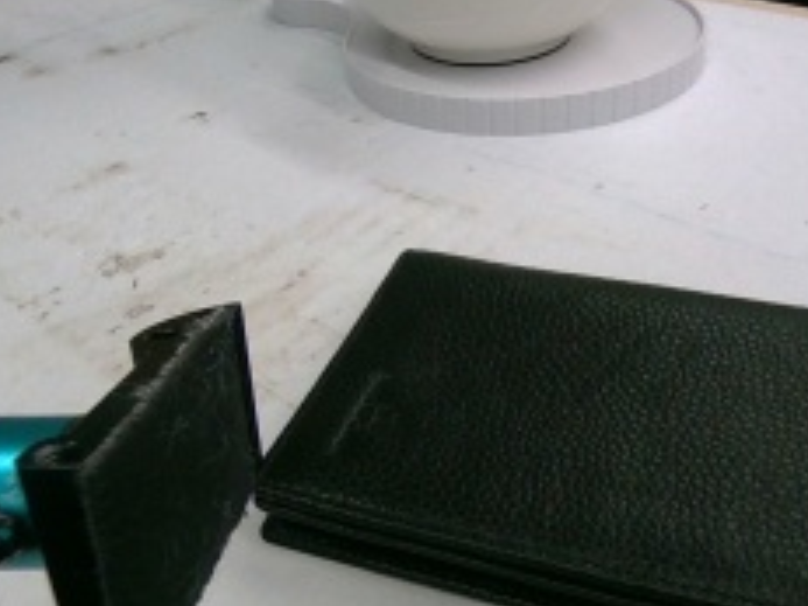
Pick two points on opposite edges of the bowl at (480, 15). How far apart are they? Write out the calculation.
Real size ≈ 9.4 cm
Opposite edges: (369, 15), (596, 15)
Apparent size = 596 - 369 = 227 px
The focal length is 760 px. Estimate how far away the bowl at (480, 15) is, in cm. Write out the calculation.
Distance from the camera = focal length · real size / apparent size = 760 · 9.4 / 227 = 31.5 cm
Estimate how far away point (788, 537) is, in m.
0.140
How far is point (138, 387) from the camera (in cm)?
8.3
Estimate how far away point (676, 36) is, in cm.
33.6
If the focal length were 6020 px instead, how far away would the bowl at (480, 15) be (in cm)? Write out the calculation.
Distance from the camera = focal length · real size / apparent size = 6020 · 9.4 / 227 = 249.3 cm
